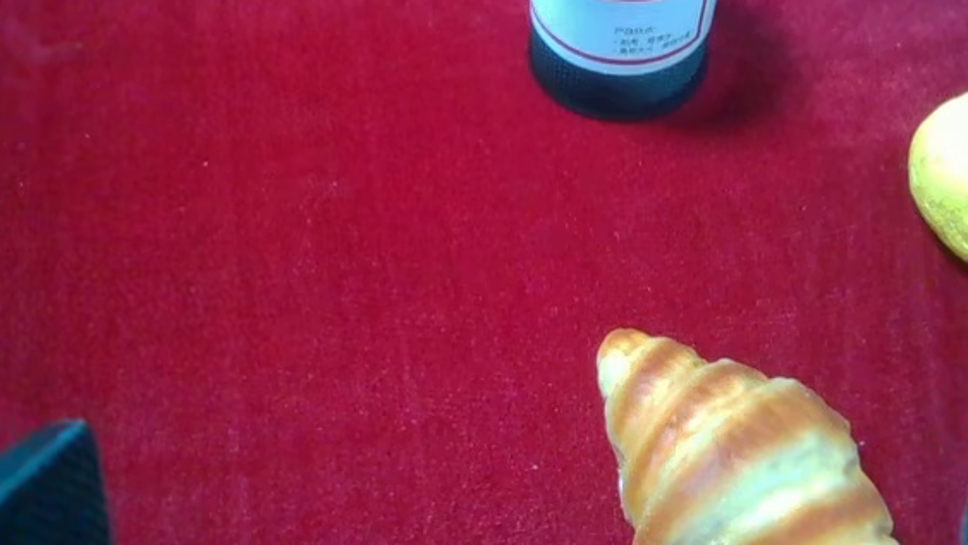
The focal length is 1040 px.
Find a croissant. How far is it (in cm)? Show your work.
Pixel: (755, 509)
Edges: (622, 511), (858, 464)
Size in the image = sqrt((858 - 622)^2 + (511 - 464)^2) = 241 px
Actual size ≈ 7.8 cm
Depth = focal length * actual size / size in the image = 1040 * 7.8 / 241 = 33.7 cm
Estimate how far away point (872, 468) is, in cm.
37.6
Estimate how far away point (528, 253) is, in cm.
42.7
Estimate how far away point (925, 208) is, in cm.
42.0
